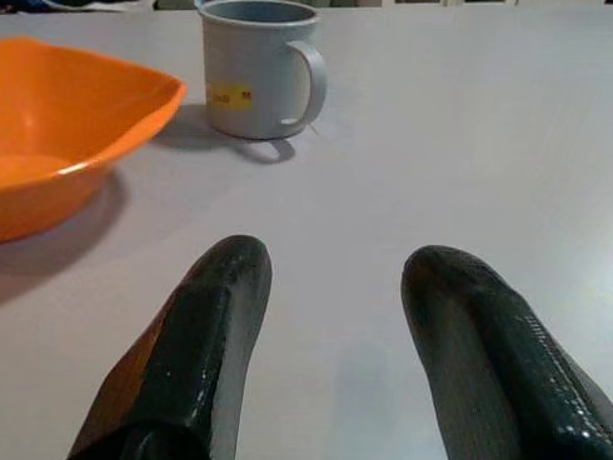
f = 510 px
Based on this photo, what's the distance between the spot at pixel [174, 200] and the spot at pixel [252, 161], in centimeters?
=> 6.6 cm
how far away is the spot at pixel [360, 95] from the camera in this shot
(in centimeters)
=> 44.4 cm
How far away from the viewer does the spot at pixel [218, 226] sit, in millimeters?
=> 268 mm
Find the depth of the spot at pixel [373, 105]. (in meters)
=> 0.425 m
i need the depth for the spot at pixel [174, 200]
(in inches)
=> 11.3 in
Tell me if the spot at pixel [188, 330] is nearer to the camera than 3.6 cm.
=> No
